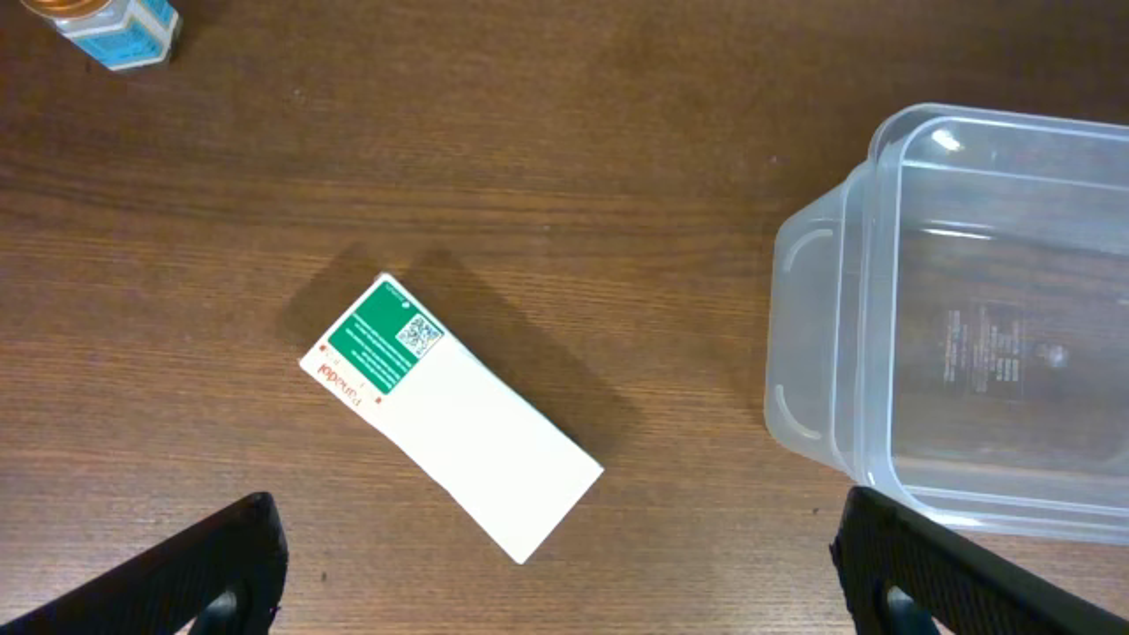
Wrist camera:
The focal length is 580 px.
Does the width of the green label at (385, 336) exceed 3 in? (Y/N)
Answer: N
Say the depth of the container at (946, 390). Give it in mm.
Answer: The container at (946, 390) sits about 277 mm away.
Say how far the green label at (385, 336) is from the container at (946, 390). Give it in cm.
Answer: Approximately 26.3 cm.
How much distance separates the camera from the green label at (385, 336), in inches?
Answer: About 9.0 in.
